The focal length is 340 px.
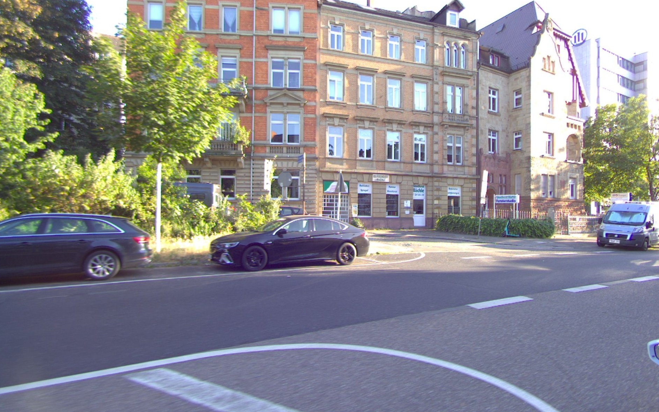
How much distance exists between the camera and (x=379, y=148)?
84.8ft

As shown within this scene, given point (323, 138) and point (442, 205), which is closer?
point (323, 138)

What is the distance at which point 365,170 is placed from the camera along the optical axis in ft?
83.3

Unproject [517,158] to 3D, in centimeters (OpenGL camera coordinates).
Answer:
(1622, 393, -2949)

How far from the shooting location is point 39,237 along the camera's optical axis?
7.16m

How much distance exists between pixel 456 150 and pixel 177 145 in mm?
23371

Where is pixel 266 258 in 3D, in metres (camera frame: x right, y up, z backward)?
(-1.67, -1.35, -9.14)

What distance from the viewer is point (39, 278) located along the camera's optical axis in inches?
310

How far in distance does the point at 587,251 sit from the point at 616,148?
31.9 m

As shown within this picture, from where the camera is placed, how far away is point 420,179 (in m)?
26.8

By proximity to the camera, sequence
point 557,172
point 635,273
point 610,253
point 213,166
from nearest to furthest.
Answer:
1. point 635,273
2. point 610,253
3. point 213,166
4. point 557,172

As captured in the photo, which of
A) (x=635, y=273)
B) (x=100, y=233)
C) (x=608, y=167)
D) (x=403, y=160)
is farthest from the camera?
(x=608, y=167)

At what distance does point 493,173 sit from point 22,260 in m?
30.1

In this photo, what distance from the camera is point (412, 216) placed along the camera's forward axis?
2692 cm

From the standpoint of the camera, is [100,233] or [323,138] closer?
[100,233]

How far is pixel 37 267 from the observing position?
7.06 meters

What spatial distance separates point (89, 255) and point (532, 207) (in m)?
30.9

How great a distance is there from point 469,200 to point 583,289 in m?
22.2

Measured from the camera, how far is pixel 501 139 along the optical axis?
3017cm

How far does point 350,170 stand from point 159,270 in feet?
58.3

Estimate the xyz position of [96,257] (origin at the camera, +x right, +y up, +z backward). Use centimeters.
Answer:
(-515, -110, -762)

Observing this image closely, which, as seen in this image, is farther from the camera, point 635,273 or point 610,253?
point 610,253

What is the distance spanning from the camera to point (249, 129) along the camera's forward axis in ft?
79.1
